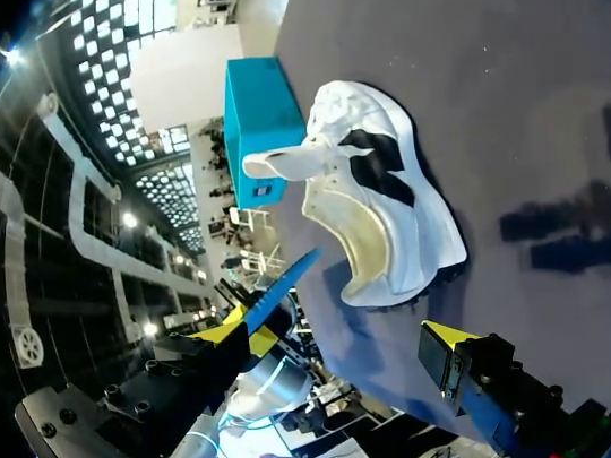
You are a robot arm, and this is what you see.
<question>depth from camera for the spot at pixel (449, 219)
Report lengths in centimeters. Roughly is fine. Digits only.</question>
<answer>20</answer>
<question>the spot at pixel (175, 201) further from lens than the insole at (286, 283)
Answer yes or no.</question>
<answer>yes</answer>
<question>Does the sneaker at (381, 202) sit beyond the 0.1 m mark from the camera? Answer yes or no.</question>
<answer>yes</answer>
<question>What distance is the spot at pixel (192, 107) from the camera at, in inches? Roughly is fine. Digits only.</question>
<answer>190</answer>
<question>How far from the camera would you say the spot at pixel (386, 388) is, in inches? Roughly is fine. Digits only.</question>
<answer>16</answer>
